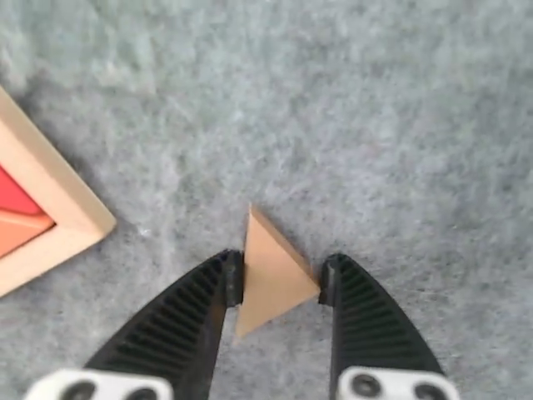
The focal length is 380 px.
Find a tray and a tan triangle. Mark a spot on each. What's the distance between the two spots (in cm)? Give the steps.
Tray: pixel (52, 207), depth ≈ 10.1 cm
Tan triangle: pixel (268, 284), depth ≈ 11.9 cm
Gap across the image ≈ 6.3 cm
Depth gap = 11.9 - 10.1 = 1.8 cm
Straight-line distance = sqrt(gap across the image^2 + depth gap^2) = sqrt(6.3^2 + 1.8^2) = 6.6 cm
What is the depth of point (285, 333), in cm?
13.4
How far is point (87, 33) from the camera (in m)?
0.090
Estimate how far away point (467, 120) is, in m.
0.100
